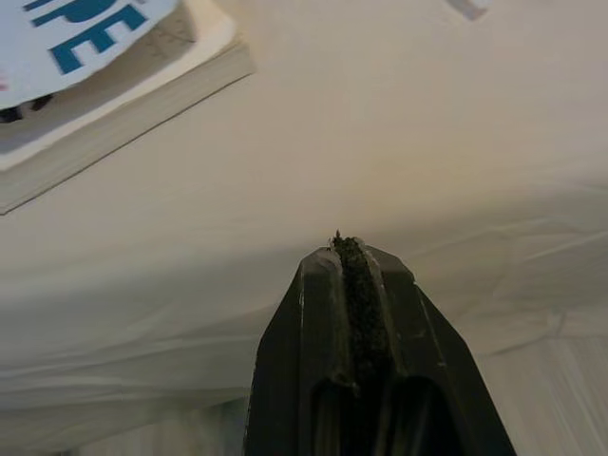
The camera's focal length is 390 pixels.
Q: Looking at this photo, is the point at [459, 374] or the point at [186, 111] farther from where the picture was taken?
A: point at [186, 111]
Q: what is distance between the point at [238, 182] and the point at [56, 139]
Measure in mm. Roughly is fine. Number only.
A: 71
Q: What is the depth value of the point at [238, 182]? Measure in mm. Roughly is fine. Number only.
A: 137
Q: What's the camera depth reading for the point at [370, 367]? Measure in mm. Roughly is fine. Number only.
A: 61
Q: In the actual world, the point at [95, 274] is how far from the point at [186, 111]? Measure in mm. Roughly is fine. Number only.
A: 69
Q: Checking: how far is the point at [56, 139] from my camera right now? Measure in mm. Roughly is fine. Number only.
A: 143
